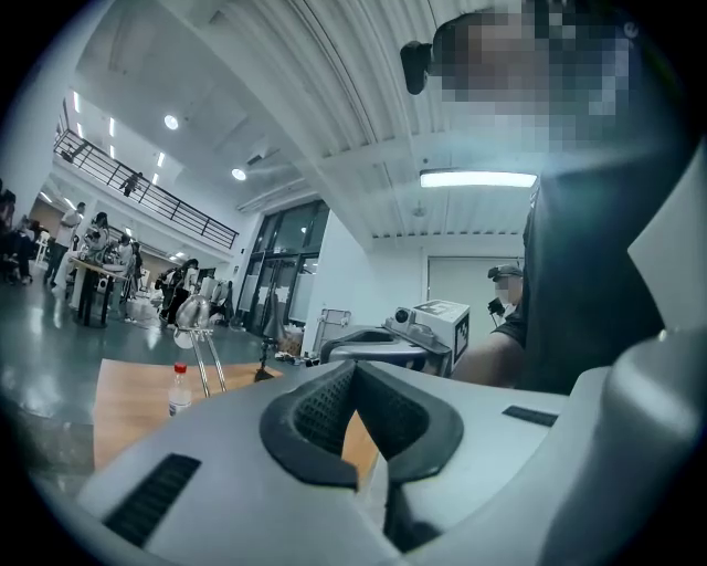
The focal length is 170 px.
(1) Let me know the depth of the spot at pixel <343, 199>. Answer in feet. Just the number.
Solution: 7.0
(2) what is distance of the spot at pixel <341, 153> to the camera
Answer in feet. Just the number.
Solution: 5.2
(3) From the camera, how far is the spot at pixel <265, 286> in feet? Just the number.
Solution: 15.9
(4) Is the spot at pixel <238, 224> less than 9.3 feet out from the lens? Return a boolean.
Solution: False
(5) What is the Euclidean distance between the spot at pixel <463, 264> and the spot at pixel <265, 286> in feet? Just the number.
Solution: 17.2
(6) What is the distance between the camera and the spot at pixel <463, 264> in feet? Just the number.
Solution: 9.0
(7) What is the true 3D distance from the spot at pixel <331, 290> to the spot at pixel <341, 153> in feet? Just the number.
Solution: 8.3
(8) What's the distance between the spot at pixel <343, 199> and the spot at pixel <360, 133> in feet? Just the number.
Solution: 3.0
